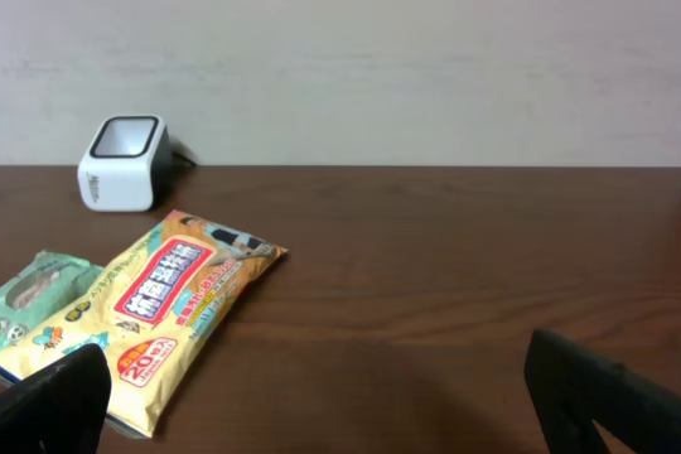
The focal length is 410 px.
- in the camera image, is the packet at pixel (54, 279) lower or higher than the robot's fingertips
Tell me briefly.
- The packet at pixel (54, 279) is higher in the camera image.
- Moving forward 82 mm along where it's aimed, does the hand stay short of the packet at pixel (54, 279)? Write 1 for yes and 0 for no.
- 1
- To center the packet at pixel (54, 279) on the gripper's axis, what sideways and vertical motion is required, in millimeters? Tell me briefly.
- Go 205 mm left and 104 mm down.
